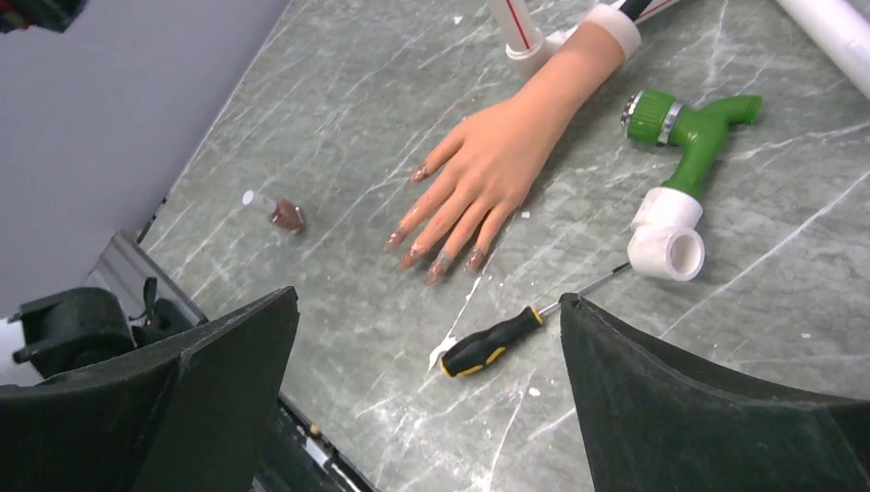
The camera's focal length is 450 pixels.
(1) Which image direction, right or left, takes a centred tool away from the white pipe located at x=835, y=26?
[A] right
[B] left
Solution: [B]
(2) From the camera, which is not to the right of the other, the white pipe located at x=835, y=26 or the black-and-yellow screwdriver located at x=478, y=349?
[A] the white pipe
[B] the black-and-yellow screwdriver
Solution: [B]
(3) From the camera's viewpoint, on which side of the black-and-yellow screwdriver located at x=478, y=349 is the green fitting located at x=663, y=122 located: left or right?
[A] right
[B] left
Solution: [A]
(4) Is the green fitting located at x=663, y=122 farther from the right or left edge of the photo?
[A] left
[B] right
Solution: [A]
